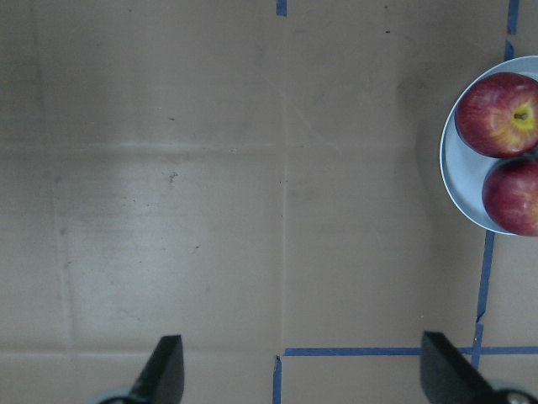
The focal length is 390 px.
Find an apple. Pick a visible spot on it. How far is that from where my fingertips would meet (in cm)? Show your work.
Where the fingertips would meet: at (299, 343), depth ≈ 16.0 cm
Apple: at (496, 117), depth ≈ 34.2 cm
Ahead = object depth − fingertip depth = 34.2 − 16.0 = 18.2 cm
Right of the fingertips ≈ 18.7 cm
Down from the fingertips ≈ -13.3 cm
Total distance = √(ahead² + right² + down²) = √(18.2² + 18.7² + (-13.3)²) = 29.3 cm
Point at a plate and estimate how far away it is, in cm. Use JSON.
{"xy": [466, 168], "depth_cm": 41.1}
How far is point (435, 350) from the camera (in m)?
0.13
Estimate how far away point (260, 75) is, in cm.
39.9
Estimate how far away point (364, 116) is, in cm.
40.8
